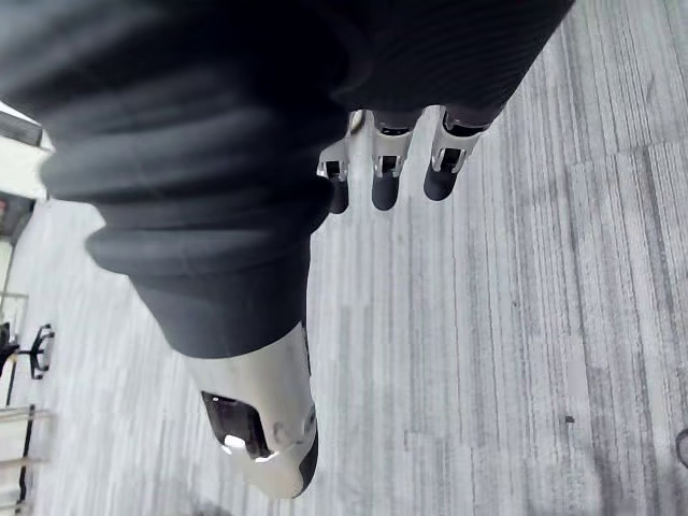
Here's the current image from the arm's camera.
Depth estimate for pixel (449,466), please. Give it in meters.
Answer: 0.624 metres
Work out how much farther pixel (406,355) lies from the camera than pixel (381,51) does. Give it in meters.
Answer: 0.655 metres
What is the direct line distance between pixel (526,415) and pixel (509,256)? Give it in meters.
Answer: 0.289 metres
Of pixel (203,346) and pixel (509,256), which lies nearer to the camera?
Answer: pixel (203,346)
Between pixel (406,355) and pixel (464,355), what's the distance? Give it in meters.
Answer: 0.123 metres
How far does the camera sit from pixel (526,415)? Give it in meters.
Answer: 0.570 metres
what is distance between pixel (381,51) and pixel (449,466)
Give it in meters.
Answer: 0.732 metres
Compute the depth of pixel (464,355) in camera coordinates. Give it in meters.
Answer: 0.646 metres
